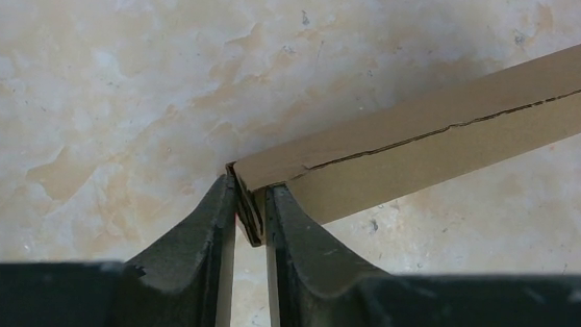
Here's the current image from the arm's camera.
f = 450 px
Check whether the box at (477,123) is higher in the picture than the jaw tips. yes
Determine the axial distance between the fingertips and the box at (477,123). 2.1 cm
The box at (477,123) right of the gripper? yes
